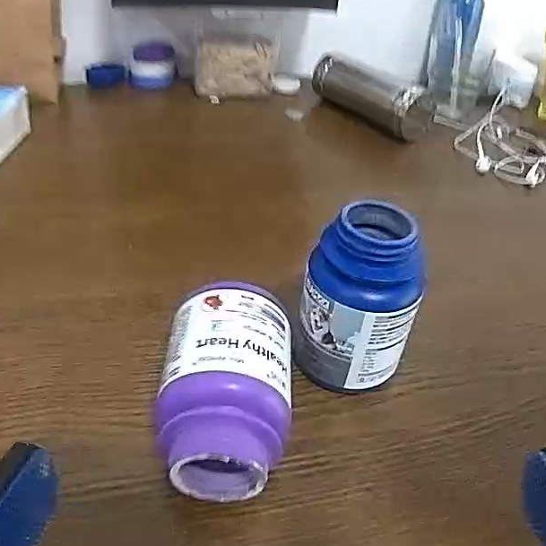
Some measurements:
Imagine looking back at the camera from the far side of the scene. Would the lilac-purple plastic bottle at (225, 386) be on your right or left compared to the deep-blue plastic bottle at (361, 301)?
Right.
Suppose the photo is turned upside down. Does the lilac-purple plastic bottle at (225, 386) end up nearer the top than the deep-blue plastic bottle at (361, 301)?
Yes.
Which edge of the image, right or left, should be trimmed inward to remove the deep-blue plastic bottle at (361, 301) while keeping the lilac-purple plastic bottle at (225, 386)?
Right.
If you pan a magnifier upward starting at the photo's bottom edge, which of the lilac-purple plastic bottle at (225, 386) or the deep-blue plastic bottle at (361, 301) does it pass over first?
The lilac-purple plastic bottle.
